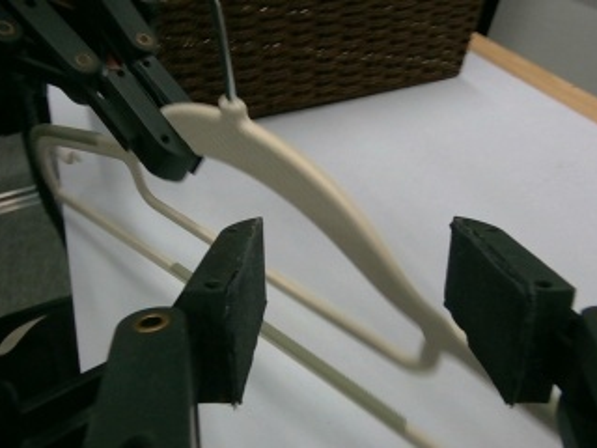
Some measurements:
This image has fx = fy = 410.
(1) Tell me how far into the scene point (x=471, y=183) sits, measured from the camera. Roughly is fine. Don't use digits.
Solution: thirty-three centimetres
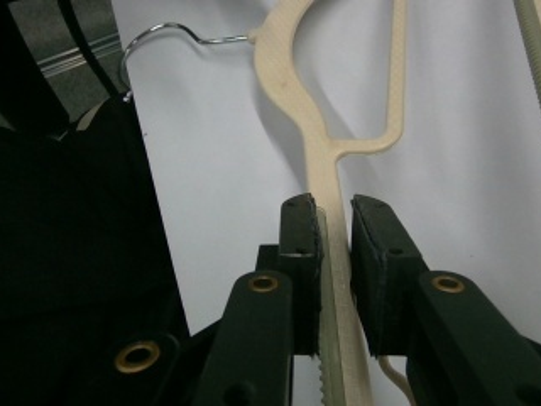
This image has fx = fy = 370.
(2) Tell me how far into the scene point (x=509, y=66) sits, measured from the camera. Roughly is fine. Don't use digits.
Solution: sixteen centimetres
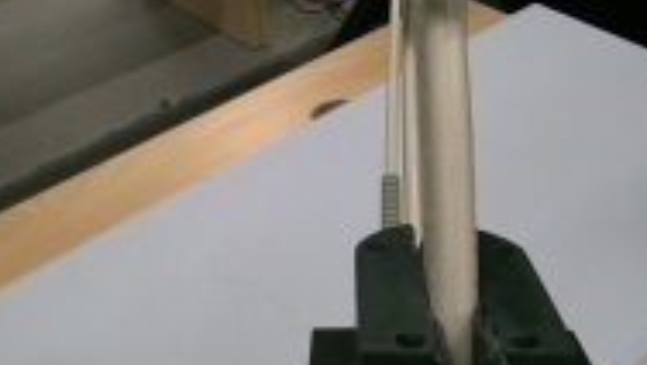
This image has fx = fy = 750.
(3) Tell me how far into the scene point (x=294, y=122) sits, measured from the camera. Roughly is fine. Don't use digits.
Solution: sixty-three centimetres
